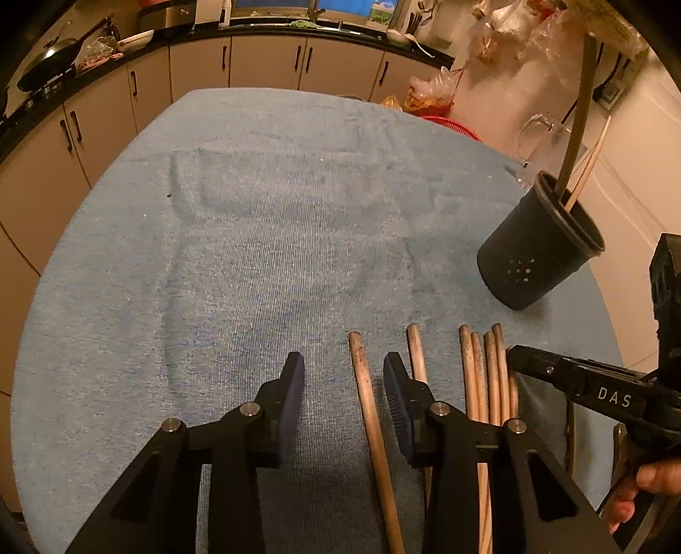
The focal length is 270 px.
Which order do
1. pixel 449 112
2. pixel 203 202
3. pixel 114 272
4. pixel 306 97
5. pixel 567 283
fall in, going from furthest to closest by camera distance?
pixel 449 112
pixel 306 97
pixel 567 283
pixel 203 202
pixel 114 272

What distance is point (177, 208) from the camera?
17.0cm

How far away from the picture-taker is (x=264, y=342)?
0.13m

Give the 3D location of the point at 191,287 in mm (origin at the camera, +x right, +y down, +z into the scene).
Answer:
(-89, 5, 140)

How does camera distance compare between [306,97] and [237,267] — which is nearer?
[237,267]

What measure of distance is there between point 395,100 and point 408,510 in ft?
2.74

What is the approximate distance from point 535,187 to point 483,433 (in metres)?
0.17

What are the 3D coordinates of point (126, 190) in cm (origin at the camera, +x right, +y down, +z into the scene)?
(-19.1, -8.1, 16.9)

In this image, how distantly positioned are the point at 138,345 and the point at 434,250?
0.716ft

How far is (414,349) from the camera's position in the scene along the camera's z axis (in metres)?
0.15

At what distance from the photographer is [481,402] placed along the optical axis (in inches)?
5.40

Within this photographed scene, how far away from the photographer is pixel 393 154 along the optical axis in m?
0.28

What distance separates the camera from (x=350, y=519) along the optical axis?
9.0 centimetres

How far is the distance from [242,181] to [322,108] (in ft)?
0.68

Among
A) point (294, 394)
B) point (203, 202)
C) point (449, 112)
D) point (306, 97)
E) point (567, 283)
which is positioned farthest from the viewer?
point (449, 112)

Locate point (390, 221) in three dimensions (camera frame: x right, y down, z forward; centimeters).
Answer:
(4.0, -4.6, 21.0)

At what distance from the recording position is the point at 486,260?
200 millimetres

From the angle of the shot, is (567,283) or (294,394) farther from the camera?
(567,283)

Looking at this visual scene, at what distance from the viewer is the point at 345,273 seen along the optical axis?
171mm

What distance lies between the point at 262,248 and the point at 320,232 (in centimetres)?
4.3

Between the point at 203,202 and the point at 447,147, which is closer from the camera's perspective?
the point at 203,202

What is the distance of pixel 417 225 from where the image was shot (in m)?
0.22
